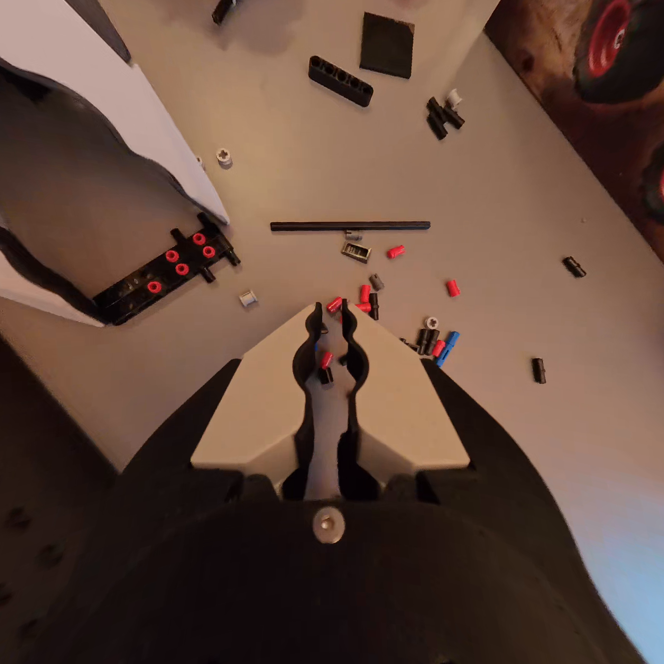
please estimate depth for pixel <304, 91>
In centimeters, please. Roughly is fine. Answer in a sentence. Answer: The depth of pixel <304, 91> is 16 cm.
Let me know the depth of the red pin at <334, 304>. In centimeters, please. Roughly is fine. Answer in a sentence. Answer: The red pin at <334, 304> sits 16 cm from the camera.
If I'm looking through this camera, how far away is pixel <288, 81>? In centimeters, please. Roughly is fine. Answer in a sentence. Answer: Pixel <288, 81> appears at a camera distance of 16 cm.
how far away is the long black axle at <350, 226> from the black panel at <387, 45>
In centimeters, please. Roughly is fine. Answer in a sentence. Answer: The distance of the black panel at <387, 45> from the long black axle at <350, 226> is about 12 cm.
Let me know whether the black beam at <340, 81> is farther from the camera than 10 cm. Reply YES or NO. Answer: YES
